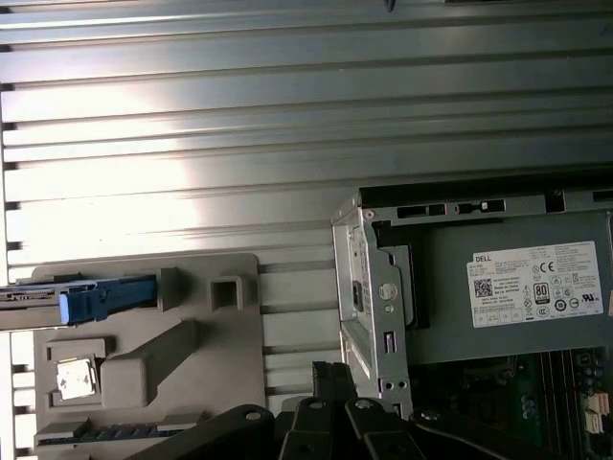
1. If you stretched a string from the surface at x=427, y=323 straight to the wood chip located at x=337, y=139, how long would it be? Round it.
I can't spot any wood chip.
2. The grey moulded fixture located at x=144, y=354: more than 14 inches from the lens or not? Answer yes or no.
no
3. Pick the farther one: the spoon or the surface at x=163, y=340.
There isn't a spoon in this view.
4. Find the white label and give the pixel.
x=533, y=280
